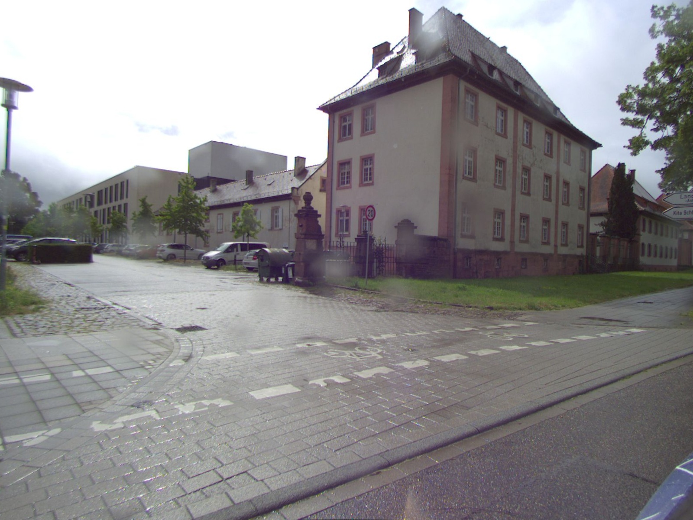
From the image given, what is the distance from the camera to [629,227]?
49.3 m

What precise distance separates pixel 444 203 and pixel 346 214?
10055mm

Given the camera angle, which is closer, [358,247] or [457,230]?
[358,247]

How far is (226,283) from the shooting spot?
16.9 meters

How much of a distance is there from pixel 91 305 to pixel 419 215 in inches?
738

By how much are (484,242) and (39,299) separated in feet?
75.1

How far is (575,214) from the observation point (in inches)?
1447

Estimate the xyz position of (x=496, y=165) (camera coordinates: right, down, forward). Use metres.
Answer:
(9.54, -5.83, 27.41)

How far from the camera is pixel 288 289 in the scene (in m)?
16.0

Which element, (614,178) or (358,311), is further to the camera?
(614,178)

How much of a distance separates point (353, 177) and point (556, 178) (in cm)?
1669

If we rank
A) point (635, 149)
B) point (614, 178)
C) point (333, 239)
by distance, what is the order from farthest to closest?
point (614, 178) → point (333, 239) → point (635, 149)

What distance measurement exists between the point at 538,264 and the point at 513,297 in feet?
65.7

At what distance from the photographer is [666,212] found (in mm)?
11904

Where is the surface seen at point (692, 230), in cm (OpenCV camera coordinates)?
(6061, -505, 7551)

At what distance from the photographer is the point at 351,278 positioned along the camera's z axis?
18.3 meters

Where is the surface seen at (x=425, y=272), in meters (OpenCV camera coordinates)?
(4.15, 0.61, 22.42)

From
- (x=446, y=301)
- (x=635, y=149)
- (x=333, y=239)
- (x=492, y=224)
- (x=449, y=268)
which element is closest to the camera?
(x=446, y=301)

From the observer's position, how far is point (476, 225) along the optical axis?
2600 cm

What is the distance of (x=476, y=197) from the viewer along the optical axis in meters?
26.0

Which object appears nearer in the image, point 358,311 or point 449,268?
point 358,311

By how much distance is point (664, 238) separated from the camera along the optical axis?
194 feet

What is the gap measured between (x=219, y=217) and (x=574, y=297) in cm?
3720
